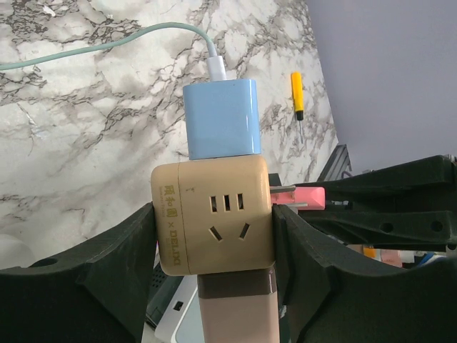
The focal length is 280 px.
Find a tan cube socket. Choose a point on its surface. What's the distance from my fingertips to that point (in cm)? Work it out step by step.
Where the fingertips would meet: pixel (218, 210), depth ≈ 14.9 cm
Tan cube socket: pixel (215, 229), depth ≈ 13.3 cm
Ahead = object depth - fingertip depth = 13.3 - 14.9 = -1.6 cm
Right of the fingertips ≈ -0.1 cm
Down from the fingertips ≈ 0.7 cm
Straight-line distance = √(ahead² + right² + down²) = √((-1.6)² + (-0.1)² + 0.7²) = 1.7 cm
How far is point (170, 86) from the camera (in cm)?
31.4
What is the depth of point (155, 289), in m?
0.257
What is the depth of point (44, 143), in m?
0.209
